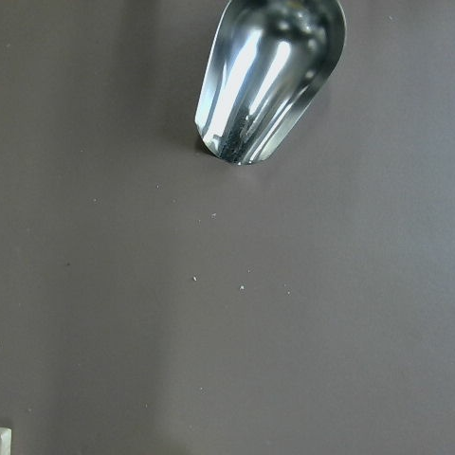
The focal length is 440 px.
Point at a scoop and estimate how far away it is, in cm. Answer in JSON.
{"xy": [275, 54], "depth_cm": 35.1}
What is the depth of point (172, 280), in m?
0.361
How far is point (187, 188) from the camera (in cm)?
36.7
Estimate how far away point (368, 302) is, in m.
0.355
